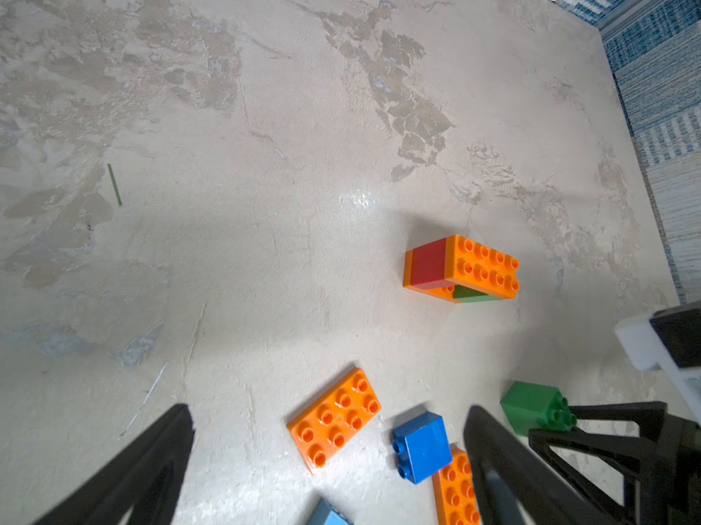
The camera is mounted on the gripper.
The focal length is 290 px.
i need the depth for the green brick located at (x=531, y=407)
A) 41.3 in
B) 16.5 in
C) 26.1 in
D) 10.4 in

D) 10.4 in

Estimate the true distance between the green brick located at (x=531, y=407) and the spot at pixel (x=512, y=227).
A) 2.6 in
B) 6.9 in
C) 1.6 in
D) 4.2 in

B) 6.9 in

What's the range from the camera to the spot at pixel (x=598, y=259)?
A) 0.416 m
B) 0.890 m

A) 0.416 m

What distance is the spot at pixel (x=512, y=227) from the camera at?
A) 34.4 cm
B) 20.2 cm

A) 34.4 cm

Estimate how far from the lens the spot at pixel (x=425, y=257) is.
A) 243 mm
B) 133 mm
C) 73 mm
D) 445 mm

A) 243 mm

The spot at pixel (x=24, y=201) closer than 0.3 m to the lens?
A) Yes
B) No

A) Yes

